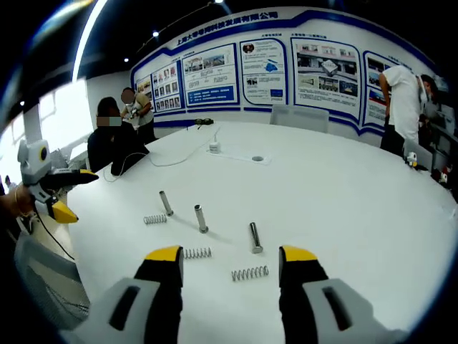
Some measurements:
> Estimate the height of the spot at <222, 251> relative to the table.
Approx. 0.0 inches.
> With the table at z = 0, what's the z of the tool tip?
Approx. 3.8 inches.
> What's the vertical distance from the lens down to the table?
Approx. 8.5 inches.
